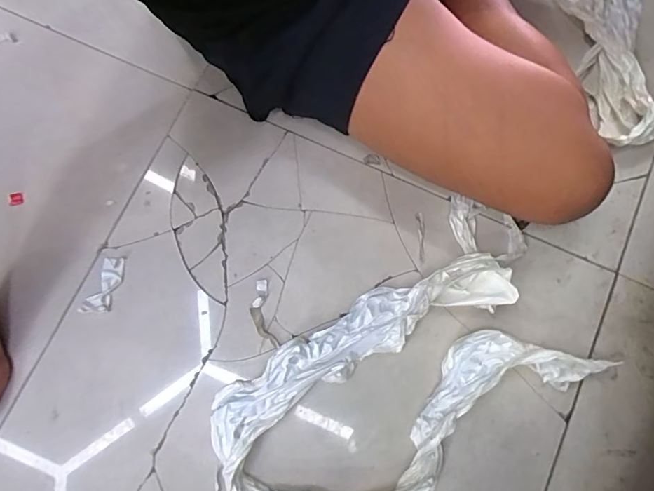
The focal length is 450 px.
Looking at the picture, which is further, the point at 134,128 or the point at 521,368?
the point at 134,128

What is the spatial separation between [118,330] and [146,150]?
0.23m

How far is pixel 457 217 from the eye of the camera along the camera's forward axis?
56.8 cm

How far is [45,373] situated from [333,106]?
1.564 feet

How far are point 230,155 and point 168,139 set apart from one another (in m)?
0.09

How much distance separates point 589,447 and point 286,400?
35.9 centimetres

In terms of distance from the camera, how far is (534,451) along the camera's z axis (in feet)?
1.70

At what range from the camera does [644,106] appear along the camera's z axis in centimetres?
57.6

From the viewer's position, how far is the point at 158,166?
591mm

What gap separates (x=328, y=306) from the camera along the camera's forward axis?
55.3 centimetres

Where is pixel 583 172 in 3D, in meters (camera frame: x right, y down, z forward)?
(0.251, -0.072, 0.433)

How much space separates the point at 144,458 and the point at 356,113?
45.8cm

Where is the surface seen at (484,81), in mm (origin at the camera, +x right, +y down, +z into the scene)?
(155, -160, 436)

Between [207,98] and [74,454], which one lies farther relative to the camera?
[207,98]

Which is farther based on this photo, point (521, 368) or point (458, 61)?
point (521, 368)

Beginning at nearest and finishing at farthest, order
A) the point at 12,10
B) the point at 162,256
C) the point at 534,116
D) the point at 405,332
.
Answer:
the point at 534,116 → the point at 405,332 → the point at 162,256 → the point at 12,10

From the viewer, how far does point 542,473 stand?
0.51 metres

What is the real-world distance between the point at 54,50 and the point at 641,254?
32.97 inches

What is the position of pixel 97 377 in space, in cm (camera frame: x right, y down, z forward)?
(-27.9, 16.1, 54.9)

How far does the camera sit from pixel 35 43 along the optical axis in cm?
63.5

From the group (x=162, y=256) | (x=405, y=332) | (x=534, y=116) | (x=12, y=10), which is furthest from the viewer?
(x=12, y=10)

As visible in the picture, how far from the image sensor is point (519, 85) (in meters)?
0.43

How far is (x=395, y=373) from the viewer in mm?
539
